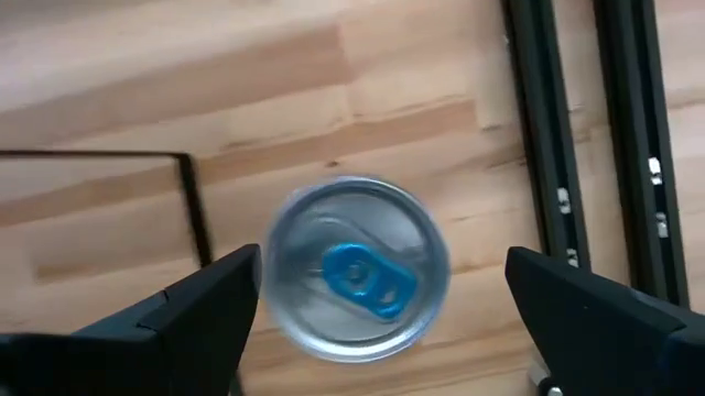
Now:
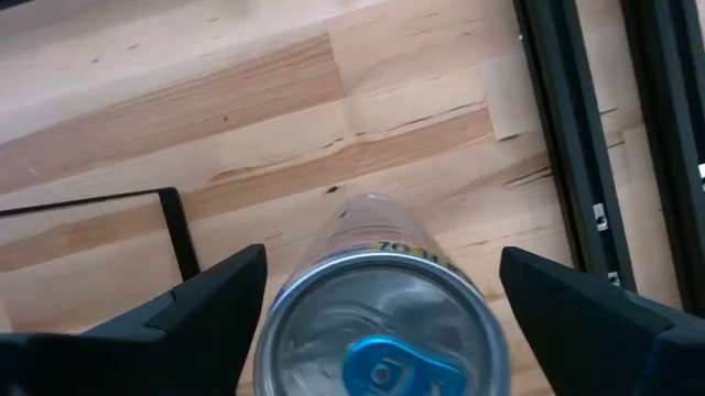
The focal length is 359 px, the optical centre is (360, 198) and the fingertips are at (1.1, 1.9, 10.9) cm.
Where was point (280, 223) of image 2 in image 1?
[283, 191]
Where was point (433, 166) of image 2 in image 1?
[423, 148]
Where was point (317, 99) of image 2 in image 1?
[323, 82]
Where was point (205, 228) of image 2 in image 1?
[216, 191]
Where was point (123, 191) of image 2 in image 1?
[141, 150]
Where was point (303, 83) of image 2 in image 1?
[311, 66]
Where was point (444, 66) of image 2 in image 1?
[437, 60]
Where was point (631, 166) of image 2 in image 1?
[595, 160]
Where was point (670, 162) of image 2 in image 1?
[627, 158]
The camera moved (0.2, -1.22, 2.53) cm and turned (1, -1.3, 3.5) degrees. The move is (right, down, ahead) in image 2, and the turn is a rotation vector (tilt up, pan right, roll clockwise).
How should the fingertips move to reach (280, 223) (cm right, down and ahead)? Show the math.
Match in image 1: (283, 191)
Lens distortion: small
Without the rotation = (283, 191) rotated by (-1, 1.3, -3.5) degrees = (291, 202)
Shift in y = 202 - 223 = -21 px
Pixels from centre = 202 - 198 = 4 px
Depth = (focal length * move down - pixels from centre * move ahead) / shift = (359 * (-1.22) - 4 * 2.53) / (-21) = (-437.98 - 10.12) / (-21) = -448.1 / (-21) = 21.3 cm
Right of the camera = (x - centre x) * depth / focal length = (280 - 360) * 21.3 / 359 = -4.7 cm
Down from the camera = (y - centre y) * depth / focal length = (223 - 198) * 21.3 / 359 = 1.5 cm
From the fingertips = (right, down, depth) - fingertips = (-4.7, 1.5, 21.3) - (1.1, 1.9, 10.9) = (-5.8, -0.4, 10.4) cm
Between the fingers? no
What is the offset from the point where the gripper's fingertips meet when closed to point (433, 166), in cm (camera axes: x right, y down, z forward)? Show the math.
Match in image 1: (423, 148)
Lens distortion: small
Without the rotation = (423, 148) rotated by (-1, 1.3, -3.5) degrees = (428, 150)
Shift in y = 150 - 166 = -16 px
Pixels from centre = 150 - 198 = -48 px
Depth = (focal length * move down - pixels from centre * move ahead) / shift = (359 * (-1.22) - (-48) * 2.53) / (-16) = (-437.98 - (-121.44)) / (-16) = -316.54 / (-16) = 19.8 cm
Right of the camera = (x - centre x) * depth / focal length = (433 - 360) * 19.8 / 359 = 4.0 cm
Down from the camera = (y - centre y) * depth / focal length = (166 - 198) * 19.8 / 359 = -1.8 cm
From the fingertips = (right, down, depth) - fingertips = (4.0, -1.8, 19.8) - (1.1, 1.9, 10.9) = (2.9, -3.7, 8.9) cm
Between the fingers? no
